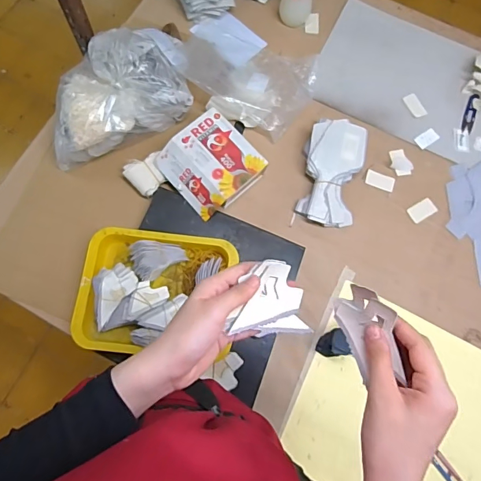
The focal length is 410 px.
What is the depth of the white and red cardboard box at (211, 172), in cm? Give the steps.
Edge pixels: (180, 130), (239, 195)
Real size ≈ 16.9 cm
Apparent size = √((239 - 180)² + (195 - 130)²) = 88 px
Depth = focal length · real size / apparent size = 410 · 16.9 / 88 = 78.7 cm
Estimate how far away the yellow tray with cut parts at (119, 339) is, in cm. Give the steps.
Edge pixels: (84, 262), (238, 262)
Real size ≈ 26.4 cm
Apparent size = 238 - 84 = 154 px
Depth = focal length · real size / apparent size = 410 · 26.4 / 154 = 70.3 cm
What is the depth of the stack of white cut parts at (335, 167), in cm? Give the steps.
Edge pixels: (344, 119), (322, 226)
Real size ≈ 21.6 cm
Apparent size = √((344 - 322)² + (226 - 119)²) = 109 px
Depth = focal length · real size / apparent size = 410 · 21.6 / 109 = 81.2 cm
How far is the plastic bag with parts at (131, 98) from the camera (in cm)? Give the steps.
Edge pixels: (107, 30), (106, 154)
Real size ≈ 24.7 cm
Apparent size = √((107 - 106)² + (154 - 30)²) = 124 px
Depth = focal length · real size / apparent size = 410 · 24.7 / 124 = 81.7 cm
